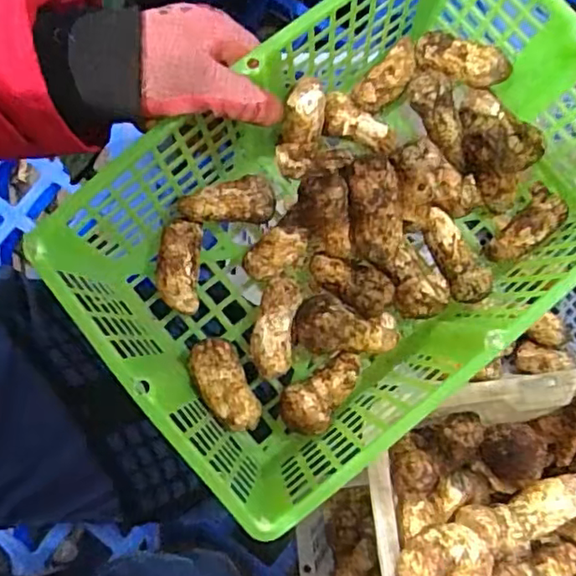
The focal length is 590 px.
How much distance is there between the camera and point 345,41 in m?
0.403

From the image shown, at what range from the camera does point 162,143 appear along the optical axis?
351 millimetres

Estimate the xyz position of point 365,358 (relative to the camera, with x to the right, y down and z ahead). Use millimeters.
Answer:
(56, 51, 427)

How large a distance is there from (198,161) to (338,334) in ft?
0.480

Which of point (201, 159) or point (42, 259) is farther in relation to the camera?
point (201, 159)

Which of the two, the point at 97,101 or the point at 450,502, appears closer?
the point at 97,101

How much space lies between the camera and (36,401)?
40.0 cm

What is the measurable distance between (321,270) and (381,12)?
0.179m

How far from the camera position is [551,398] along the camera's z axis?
38.4cm

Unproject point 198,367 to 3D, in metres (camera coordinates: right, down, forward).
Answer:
(-0.059, 0.053, 0.392)

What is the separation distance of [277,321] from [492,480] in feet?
0.681

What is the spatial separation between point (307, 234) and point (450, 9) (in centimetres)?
19.4

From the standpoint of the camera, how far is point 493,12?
40.2 centimetres

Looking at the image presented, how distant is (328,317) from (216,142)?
5.35 inches

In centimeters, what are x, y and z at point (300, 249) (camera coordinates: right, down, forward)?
(0.8, -2.7, 41.3)

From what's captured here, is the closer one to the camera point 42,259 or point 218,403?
point 42,259

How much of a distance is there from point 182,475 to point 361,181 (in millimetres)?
242

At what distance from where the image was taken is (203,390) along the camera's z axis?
1.283ft

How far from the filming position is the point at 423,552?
34.9 cm

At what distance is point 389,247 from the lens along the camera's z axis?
0.383m

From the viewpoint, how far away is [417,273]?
40.2 cm
